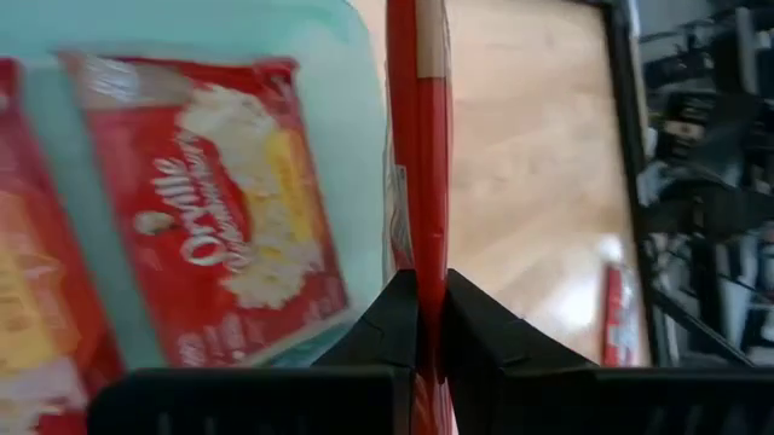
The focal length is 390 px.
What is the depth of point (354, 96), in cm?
27.0
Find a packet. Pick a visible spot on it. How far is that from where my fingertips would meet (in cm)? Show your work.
Where the fingertips would meet: pixel (426, 289), depth ~ 11.0 cm
Packet: pixel (197, 127), depth ~ 18.7 cm
Forward = object depth - fingertip depth = 18.7 - 11.0 = 7.7 cm
Right of the fingertips ~ -10.2 cm
Down from the fingertips ~ -6.4 cm
Distance = sqrt(forward**2 + right**2 + down**2) = sqrt(7.7**2 + (-10.2)**2 + (-6.4)**2) = 14.3 cm
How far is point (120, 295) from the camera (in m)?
0.166
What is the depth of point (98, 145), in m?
0.162
